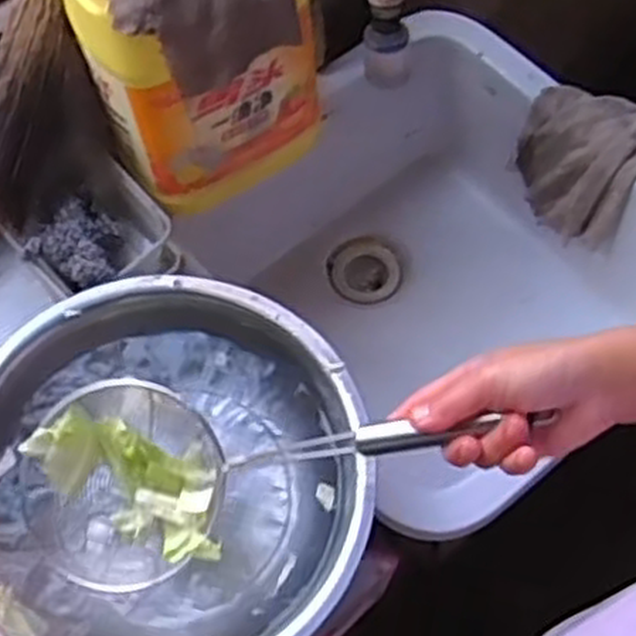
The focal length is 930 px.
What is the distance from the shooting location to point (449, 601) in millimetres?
1379

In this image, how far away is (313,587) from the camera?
692 mm

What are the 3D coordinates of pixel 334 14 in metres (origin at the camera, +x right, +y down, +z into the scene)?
(0.022, -0.373, 1.155)

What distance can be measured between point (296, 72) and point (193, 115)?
10.4 cm

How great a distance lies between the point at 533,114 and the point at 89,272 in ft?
1.633

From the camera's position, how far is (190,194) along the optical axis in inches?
34.01

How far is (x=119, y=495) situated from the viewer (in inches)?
28.11

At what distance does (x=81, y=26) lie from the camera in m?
0.728

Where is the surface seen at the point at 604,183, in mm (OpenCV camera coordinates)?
(294, -137, 945)

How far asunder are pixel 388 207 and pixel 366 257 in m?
0.070

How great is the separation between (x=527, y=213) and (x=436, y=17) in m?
0.243

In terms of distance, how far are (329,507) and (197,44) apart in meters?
0.373

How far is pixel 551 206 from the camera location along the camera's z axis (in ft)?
3.307

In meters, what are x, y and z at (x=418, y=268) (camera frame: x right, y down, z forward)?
(0.120, -0.058, 1.098)

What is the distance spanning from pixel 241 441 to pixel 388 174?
471 mm

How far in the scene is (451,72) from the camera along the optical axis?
1045 millimetres

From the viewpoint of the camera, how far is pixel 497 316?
3.493ft

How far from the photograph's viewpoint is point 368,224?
112.7 centimetres
